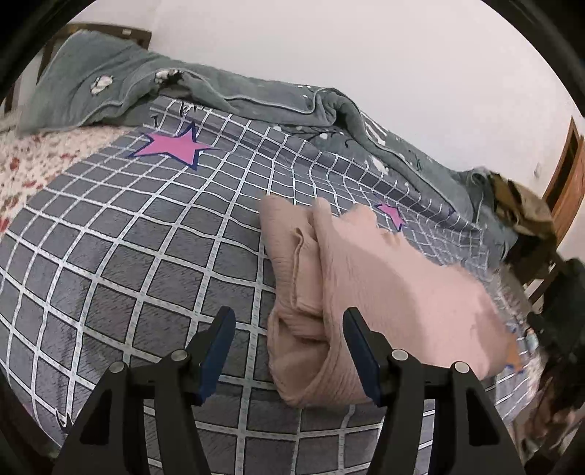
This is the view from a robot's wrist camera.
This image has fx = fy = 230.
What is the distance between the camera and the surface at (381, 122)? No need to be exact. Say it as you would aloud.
seventy-five centimetres
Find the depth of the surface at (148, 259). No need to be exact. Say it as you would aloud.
fifteen centimetres
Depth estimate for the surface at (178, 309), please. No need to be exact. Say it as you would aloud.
fourteen centimetres
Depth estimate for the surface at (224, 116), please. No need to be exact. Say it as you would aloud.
thirty-eight centimetres
